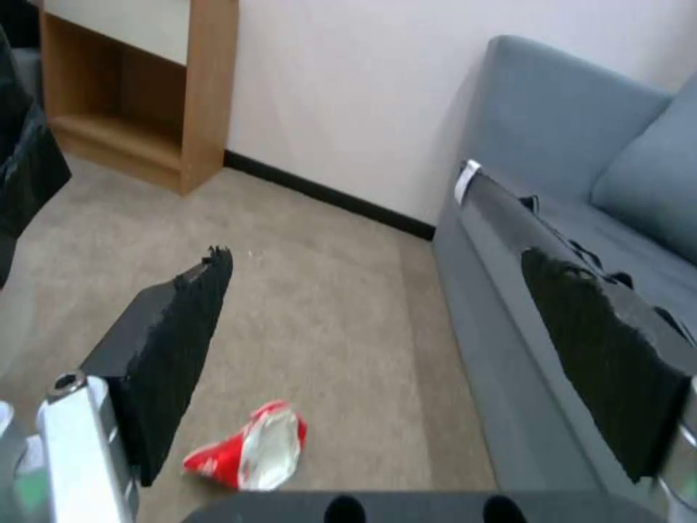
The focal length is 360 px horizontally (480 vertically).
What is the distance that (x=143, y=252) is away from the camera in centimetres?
77.4

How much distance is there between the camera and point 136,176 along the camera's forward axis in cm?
103.6

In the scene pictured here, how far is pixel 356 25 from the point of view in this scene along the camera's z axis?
1.18 m

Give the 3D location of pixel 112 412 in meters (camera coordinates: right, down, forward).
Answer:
(-0.048, 0.023, 0.071)

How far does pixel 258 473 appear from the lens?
0.45 metres

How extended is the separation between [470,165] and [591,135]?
1.421 feet

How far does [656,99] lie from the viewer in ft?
3.39

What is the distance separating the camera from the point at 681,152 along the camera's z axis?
0.84m

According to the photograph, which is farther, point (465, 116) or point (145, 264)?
point (465, 116)

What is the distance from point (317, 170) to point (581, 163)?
0.87m

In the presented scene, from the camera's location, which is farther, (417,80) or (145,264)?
(417,80)

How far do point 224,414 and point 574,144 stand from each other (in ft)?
3.70

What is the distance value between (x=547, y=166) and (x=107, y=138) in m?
1.32

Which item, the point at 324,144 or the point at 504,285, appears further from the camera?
the point at 324,144

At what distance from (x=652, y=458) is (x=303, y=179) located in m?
1.31

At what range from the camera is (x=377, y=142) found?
4.225ft

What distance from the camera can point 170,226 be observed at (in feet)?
2.92

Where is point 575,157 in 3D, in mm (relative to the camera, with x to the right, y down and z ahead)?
(697, -242, 1086)

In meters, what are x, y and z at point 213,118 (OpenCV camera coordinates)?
(-0.444, -0.349, 1.142)

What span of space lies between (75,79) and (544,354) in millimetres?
1311

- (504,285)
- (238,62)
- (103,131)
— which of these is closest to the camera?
(504,285)

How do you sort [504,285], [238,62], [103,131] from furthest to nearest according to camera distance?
[238,62]
[103,131]
[504,285]

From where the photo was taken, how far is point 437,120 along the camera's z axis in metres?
1.25
